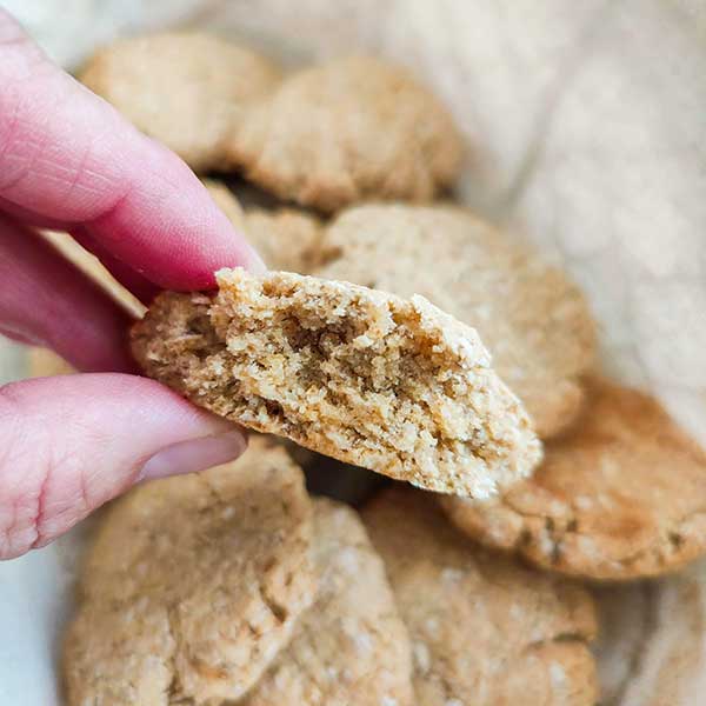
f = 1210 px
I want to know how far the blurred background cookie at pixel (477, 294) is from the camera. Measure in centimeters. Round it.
It's roughly 21 cm from the lens.

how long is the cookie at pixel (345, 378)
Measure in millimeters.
around 54 mm

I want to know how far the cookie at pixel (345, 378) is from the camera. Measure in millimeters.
The camera is 157 mm from the cookie at pixel (345, 378).

